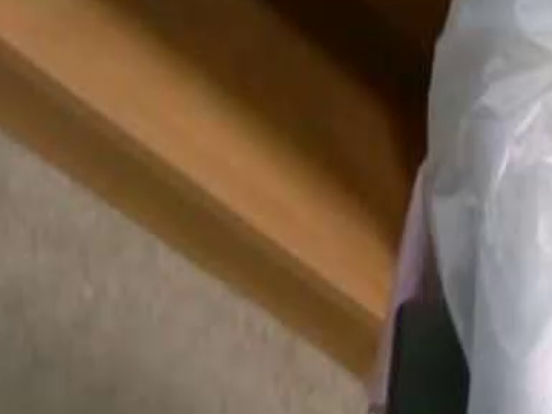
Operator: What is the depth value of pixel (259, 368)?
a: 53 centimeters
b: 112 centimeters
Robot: a
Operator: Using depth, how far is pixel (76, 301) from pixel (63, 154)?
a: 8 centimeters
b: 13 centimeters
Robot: a
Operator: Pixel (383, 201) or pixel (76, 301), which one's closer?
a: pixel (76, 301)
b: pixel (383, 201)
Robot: a
